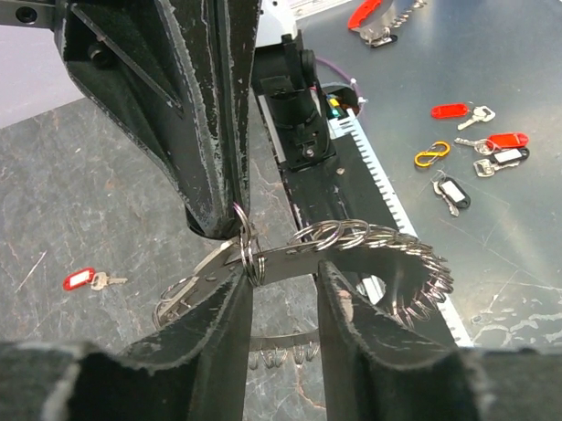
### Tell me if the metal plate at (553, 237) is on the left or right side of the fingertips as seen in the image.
Right.

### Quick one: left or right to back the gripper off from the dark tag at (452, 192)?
Left.

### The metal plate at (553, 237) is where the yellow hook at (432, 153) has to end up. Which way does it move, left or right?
Right.

